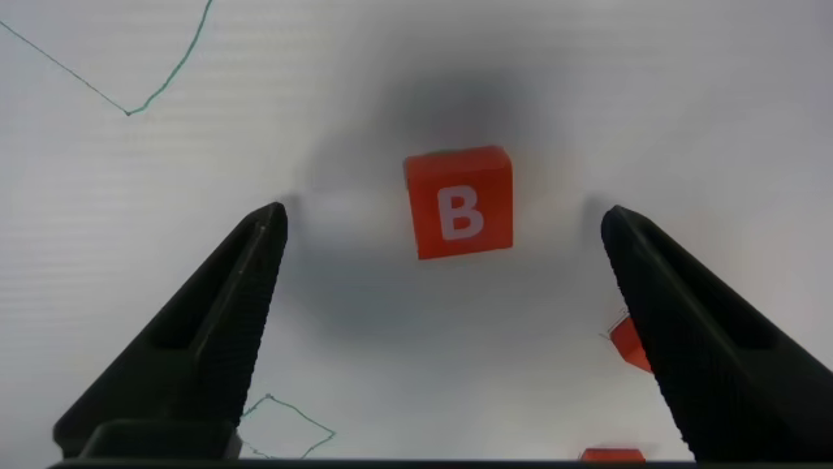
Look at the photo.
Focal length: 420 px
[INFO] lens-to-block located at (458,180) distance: 11.7 centimeters
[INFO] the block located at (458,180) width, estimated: 2.9 centimeters
